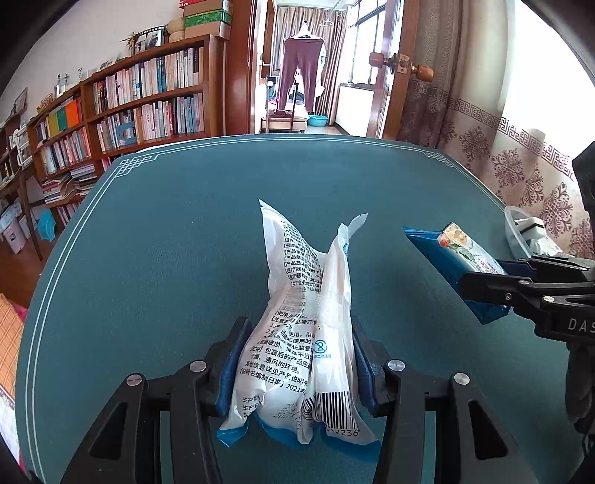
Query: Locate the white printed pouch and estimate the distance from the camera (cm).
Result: [298, 316], 9.1 centimeters
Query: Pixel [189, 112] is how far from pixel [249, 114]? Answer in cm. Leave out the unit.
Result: 34.1
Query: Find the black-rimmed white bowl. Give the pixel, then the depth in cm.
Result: black-rimmed white bowl not found
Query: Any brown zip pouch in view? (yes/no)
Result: no
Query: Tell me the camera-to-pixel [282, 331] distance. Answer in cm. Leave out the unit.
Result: 8.5
